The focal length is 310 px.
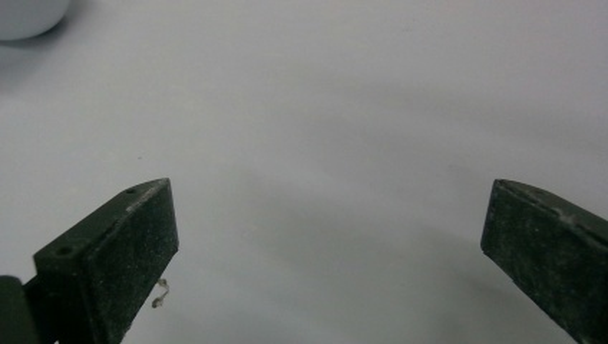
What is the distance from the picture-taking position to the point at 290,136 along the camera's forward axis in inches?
5.71

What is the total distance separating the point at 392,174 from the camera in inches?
5.05

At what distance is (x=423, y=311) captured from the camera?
4.12 inches

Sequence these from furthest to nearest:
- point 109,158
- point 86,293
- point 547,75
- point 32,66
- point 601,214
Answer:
point 32,66 > point 109,158 > point 547,75 > point 601,214 > point 86,293

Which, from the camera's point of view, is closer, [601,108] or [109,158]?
[601,108]

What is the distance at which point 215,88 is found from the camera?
6.59 inches

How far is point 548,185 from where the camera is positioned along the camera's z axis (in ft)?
0.379

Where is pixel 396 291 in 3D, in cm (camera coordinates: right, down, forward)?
(3.3, 4.2, 10.9)

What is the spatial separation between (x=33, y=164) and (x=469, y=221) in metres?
0.214

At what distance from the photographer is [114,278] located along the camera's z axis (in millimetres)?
63

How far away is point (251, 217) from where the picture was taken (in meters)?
0.131

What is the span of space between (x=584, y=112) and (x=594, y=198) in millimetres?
38

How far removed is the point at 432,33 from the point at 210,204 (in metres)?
0.138

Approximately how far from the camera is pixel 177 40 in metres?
0.192

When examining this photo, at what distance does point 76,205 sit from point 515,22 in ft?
0.759

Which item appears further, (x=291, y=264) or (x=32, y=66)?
(x=32, y=66)

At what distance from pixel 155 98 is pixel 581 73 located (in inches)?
8.08

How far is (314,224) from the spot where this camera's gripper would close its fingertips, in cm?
1.9

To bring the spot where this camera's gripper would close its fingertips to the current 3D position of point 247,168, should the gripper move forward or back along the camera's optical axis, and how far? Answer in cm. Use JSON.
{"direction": "forward", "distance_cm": 2.9}

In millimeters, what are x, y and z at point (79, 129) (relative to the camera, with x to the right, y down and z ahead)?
(-124, -23, 172)

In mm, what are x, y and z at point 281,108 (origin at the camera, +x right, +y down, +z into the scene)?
(-11, -31, 154)

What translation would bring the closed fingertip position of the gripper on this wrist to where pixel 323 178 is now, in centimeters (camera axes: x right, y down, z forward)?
(0.0, -0.4, 2.0)

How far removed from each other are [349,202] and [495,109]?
0.247 feet

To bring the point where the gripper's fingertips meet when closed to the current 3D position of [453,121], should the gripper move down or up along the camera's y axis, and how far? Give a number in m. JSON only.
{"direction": "up", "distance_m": 0.028}

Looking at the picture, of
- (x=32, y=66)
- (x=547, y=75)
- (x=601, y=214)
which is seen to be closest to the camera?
(x=601, y=214)

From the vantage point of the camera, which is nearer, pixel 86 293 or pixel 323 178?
pixel 86 293

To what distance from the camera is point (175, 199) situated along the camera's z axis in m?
0.141
